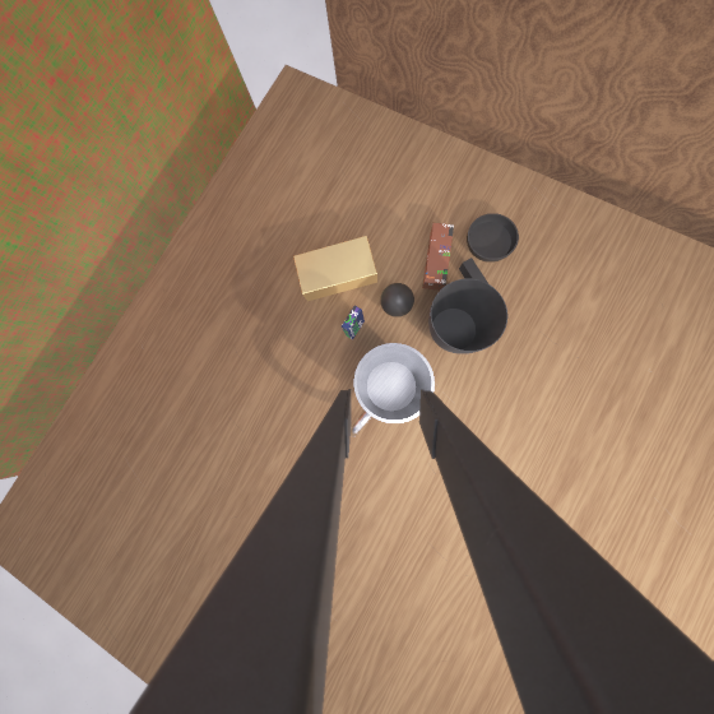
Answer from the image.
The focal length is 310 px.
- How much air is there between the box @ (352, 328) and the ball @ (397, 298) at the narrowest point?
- 2.6 centimetres
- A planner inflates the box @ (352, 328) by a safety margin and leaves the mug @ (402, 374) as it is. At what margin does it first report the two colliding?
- 4.1 centimetres
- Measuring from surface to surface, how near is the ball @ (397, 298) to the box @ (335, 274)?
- 2.0 centimetres
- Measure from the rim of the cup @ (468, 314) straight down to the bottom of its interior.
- 7.1 centimetres
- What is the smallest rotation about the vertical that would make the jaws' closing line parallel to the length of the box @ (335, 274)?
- 14°
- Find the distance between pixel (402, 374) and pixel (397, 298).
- 9.7 centimetres
